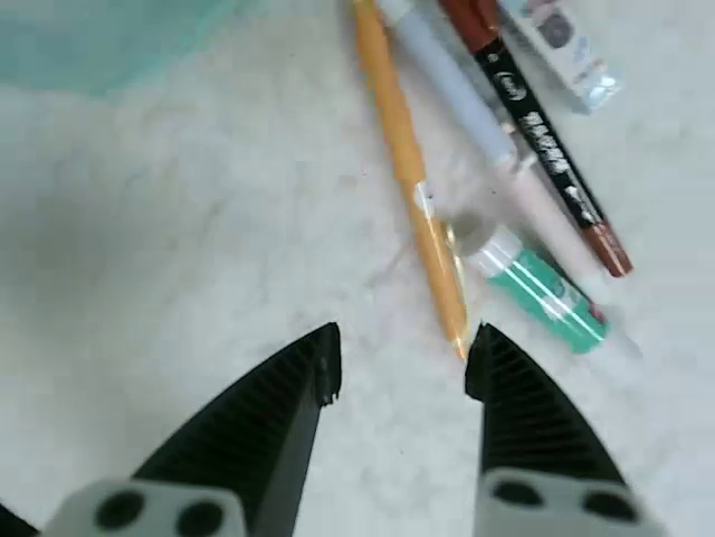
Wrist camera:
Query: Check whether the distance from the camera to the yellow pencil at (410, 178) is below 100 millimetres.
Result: No.
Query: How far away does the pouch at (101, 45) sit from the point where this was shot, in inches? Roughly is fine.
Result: Approximately 7 inches.
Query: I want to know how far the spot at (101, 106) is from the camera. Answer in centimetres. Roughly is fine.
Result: Approximately 18 centimetres.
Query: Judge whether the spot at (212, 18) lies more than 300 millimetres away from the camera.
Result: No.
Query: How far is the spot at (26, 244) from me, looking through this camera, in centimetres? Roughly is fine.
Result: Approximately 19 centimetres.
